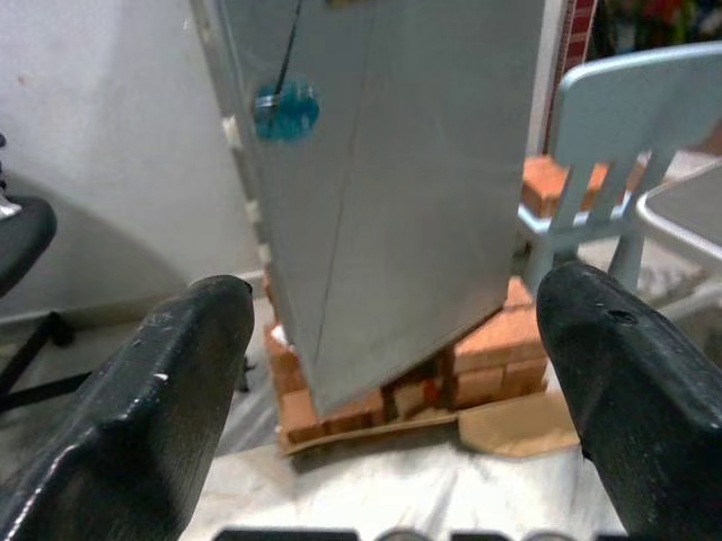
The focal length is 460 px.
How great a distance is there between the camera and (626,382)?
2.72 inches

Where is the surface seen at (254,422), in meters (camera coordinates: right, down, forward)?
(-0.237, 0.330, 0.986)

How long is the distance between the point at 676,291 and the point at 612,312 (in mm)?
1442

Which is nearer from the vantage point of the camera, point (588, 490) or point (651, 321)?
point (651, 321)

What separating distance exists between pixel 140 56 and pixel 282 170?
655 millimetres

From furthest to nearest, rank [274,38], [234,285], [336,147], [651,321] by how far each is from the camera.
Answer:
[336,147] > [274,38] > [234,285] > [651,321]

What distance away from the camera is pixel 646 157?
3.008ft

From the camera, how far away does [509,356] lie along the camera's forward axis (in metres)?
0.880

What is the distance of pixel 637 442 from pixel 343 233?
52.9 cm

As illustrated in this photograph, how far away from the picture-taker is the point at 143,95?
963 mm

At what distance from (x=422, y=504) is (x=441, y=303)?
36.6 centimetres

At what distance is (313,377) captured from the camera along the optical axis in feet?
2.300

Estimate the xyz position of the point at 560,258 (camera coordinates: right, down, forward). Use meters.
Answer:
(0.445, -0.025, 1.035)

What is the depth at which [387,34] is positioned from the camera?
1.582ft

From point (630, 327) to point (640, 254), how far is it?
3.667 feet

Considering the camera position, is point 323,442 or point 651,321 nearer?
point 651,321

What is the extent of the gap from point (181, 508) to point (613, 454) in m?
0.069

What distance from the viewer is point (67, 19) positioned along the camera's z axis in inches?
34.35

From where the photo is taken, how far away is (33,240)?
0.846 metres

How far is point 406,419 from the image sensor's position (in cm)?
95.2

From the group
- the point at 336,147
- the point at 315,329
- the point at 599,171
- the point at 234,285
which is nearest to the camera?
the point at 234,285

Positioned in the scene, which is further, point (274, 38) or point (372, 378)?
point (372, 378)

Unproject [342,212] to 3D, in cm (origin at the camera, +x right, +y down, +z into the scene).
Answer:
(-2.7, -7.1, 56.8)
